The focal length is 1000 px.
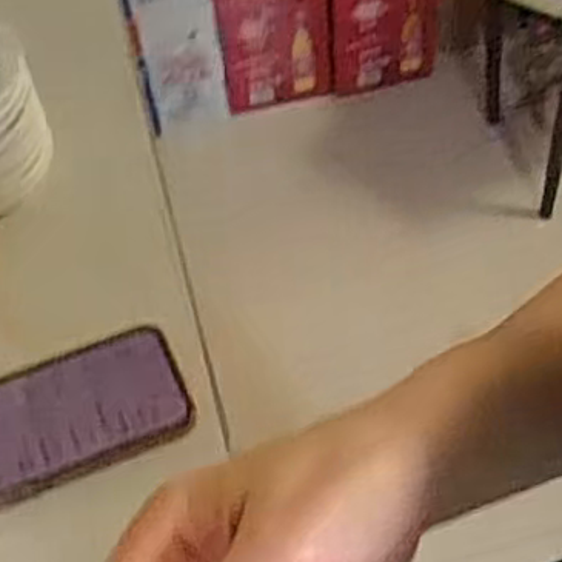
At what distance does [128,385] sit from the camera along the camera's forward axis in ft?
1.76

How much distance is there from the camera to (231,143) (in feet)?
5.97

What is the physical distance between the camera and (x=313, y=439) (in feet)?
0.93

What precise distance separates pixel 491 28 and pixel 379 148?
0.32m

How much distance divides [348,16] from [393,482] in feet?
5.34

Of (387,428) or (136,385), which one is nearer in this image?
(387,428)

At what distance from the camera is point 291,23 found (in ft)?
6.01

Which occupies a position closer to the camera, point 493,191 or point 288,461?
point 288,461

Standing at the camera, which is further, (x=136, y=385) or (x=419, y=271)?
(x=419, y=271)

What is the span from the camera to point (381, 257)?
5.551ft

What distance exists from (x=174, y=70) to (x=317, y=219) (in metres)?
0.37

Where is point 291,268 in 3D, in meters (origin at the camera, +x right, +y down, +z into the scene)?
(0.018, -0.019, 1.642)

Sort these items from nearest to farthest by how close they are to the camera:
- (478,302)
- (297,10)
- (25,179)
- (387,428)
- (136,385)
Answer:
(387,428) < (136,385) < (25,179) < (478,302) < (297,10)

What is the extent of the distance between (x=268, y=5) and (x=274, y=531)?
163.6cm

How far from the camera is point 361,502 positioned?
26.7 cm

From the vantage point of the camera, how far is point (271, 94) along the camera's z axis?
6.255 ft

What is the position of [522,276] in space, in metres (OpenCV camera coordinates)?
(0.412, -0.008, 1.692)

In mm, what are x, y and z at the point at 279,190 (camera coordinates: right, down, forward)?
(-2, -156, 1748)

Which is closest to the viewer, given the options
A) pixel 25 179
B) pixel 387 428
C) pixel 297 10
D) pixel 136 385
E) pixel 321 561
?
pixel 321 561

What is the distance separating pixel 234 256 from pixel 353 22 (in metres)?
0.51

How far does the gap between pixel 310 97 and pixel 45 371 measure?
1.44 metres

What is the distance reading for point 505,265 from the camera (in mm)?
1701

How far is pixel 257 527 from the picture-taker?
25.8 cm
